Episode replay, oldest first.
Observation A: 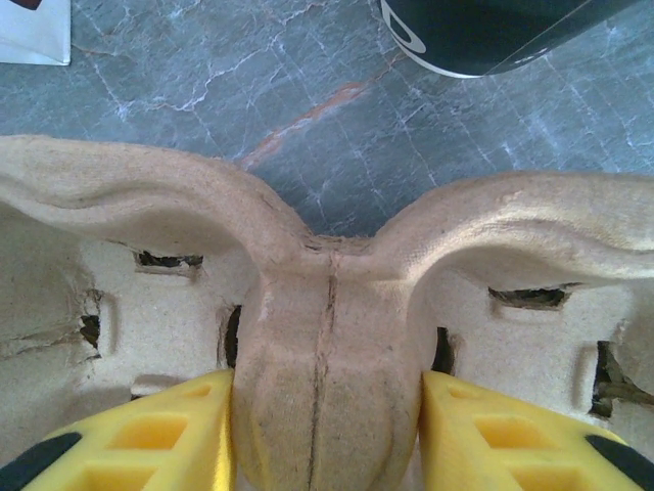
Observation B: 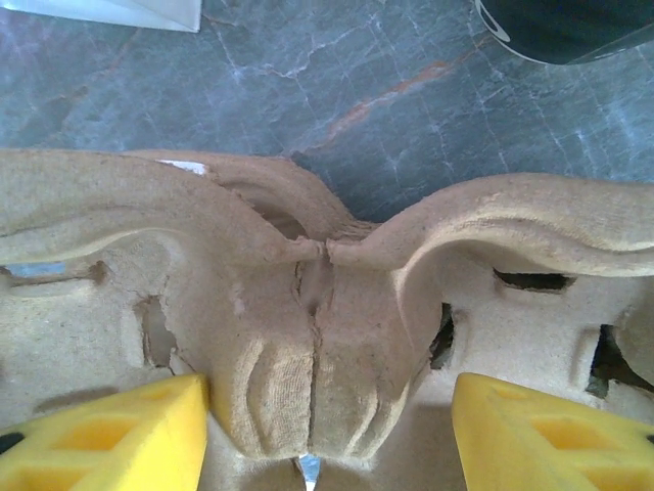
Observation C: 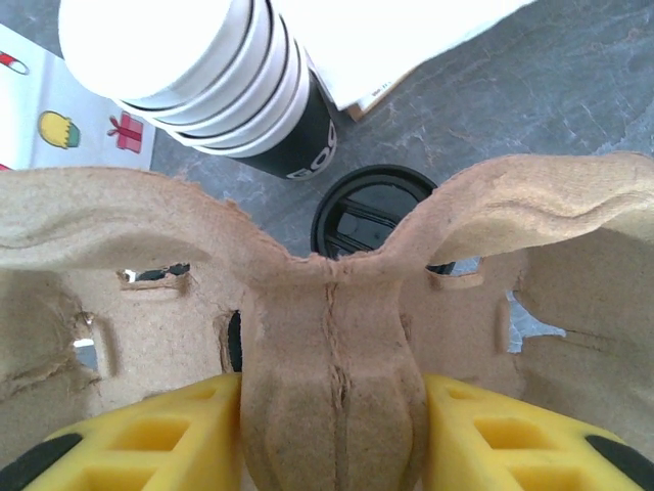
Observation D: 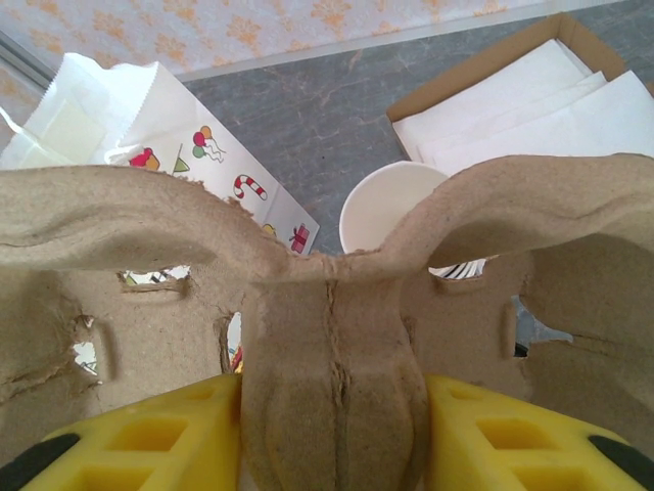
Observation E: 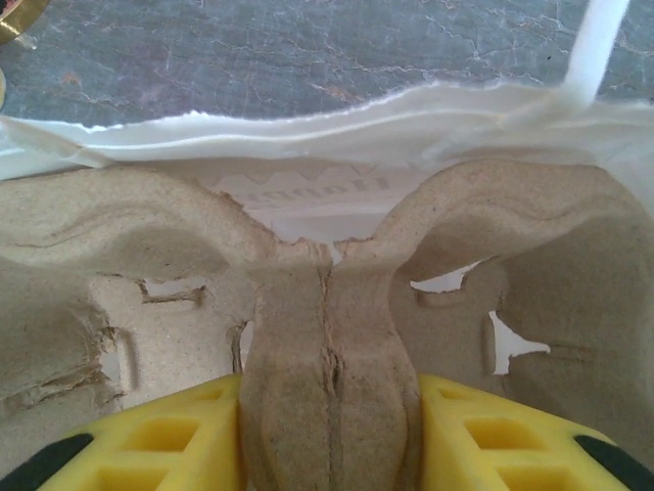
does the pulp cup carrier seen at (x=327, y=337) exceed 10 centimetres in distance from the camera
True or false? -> false
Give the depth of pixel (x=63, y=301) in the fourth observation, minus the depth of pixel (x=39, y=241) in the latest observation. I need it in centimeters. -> 3.1 centimetres
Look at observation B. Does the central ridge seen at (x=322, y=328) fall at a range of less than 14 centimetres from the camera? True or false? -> true
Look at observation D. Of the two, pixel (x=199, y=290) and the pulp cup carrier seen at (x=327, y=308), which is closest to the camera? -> the pulp cup carrier seen at (x=327, y=308)
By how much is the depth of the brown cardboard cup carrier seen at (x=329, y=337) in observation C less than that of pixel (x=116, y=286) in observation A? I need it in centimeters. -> 4.9 centimetres
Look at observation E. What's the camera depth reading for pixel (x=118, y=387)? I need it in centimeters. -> 11.1 centimetres
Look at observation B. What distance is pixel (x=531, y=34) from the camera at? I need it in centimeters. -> 10.6 centimetres
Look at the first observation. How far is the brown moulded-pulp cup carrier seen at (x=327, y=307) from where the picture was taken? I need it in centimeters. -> 7.8 centimetres
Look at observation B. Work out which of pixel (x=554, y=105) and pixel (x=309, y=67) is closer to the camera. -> pixel (x=554, y=105)
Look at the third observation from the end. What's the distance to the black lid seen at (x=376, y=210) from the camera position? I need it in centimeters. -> 23.1 centimetres
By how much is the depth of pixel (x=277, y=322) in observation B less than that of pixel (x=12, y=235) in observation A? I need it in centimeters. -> 2.3 centimetres
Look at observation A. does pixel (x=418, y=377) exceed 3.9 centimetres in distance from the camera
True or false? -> true
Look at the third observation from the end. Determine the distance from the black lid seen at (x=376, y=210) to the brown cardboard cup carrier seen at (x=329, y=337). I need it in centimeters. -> 16.4 centimetres
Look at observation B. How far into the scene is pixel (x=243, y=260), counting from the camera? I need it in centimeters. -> 7.7 centimetres
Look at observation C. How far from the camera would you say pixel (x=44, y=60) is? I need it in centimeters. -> 27.4 centimetres
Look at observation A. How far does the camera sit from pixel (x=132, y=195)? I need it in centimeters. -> 7.9 centimetres
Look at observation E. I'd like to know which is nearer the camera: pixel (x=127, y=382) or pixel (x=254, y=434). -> pixel (x=254, y=434)
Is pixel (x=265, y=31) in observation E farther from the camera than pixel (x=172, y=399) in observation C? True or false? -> true
